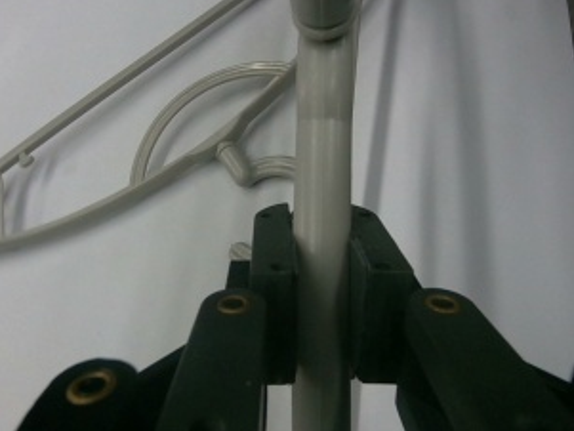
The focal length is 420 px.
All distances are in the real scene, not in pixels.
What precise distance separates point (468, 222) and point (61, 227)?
0.235 metres

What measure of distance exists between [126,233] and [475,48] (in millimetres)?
224

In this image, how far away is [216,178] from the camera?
24.3 centimetres

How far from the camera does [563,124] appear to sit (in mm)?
194

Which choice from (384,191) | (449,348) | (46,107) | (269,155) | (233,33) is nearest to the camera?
(449,348)

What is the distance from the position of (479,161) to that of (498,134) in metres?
0.017

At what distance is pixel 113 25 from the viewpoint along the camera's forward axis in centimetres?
33.3

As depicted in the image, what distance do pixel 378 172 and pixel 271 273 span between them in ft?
0.485

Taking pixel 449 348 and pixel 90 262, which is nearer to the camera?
pixel 449 348

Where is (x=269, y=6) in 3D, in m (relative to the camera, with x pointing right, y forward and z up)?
(-0.012, 0.286, 0.146)

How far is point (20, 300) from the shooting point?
251mm

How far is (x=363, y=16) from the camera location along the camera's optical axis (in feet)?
0.845

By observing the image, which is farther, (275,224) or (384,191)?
(384,191)

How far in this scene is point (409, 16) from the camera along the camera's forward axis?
0.247 metres

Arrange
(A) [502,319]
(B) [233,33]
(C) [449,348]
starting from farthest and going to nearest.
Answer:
(B) [233,33] > (A) [502,319] > (C) [449,348]

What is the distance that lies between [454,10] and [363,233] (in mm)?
206

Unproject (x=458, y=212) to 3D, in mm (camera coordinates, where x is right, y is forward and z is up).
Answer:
(79, 193, 1)

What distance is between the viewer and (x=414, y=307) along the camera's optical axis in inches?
2.79

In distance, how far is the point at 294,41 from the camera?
0.267 meters

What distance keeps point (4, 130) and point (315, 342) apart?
343mm

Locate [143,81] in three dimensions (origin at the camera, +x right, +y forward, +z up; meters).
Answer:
(-0.104, 0.296, 0.098)

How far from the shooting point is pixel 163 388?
6.4cm

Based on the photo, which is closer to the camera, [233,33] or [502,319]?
[502,319]
